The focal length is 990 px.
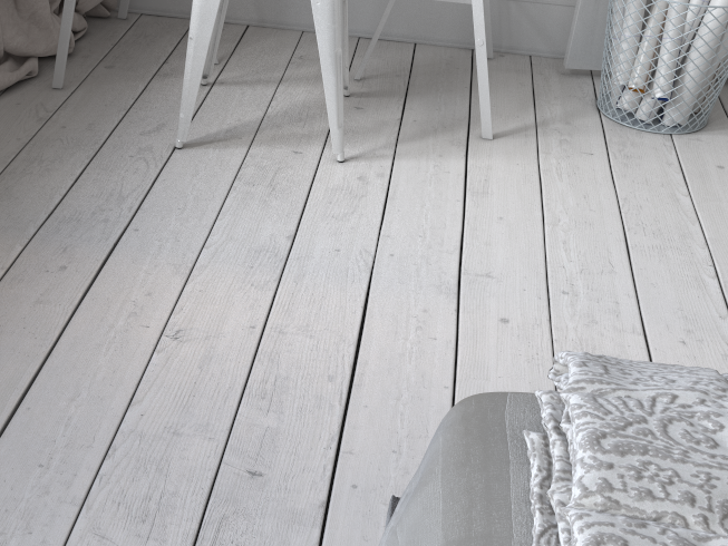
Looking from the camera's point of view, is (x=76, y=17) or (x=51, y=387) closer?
(x=51, y=387)

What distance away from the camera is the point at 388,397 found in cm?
166

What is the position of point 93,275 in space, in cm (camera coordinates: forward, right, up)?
(188, -52, 0)

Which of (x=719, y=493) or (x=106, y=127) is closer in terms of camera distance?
(x=719, y=493)

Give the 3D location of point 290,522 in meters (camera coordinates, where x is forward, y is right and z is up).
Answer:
(1.41, -0.11, -0.36)

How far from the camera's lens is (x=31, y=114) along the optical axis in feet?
8.03

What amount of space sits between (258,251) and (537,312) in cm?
57

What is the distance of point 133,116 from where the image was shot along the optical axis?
249 cm

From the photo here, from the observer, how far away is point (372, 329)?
1.82 m

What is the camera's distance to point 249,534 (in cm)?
138

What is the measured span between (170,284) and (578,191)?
3.30 feet

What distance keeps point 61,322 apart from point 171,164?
0.65 metres

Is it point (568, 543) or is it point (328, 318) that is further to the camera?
point (328, 318)

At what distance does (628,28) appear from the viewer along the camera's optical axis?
255 cm

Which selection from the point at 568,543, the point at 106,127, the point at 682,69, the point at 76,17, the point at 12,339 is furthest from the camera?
the point at 76,17

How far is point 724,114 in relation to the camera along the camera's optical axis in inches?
110

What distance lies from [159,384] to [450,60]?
1681mm

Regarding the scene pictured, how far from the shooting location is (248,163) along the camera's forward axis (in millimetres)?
2325

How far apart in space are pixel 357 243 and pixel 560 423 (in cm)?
129

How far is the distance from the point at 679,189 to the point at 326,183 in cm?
83

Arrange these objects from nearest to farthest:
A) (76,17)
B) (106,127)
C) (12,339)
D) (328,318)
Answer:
(12,339) → (328,318) → (106,127) → (76,17)

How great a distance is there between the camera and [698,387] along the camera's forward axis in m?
0.81

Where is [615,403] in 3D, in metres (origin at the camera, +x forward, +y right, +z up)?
(0.78, 0.19, -0.10)
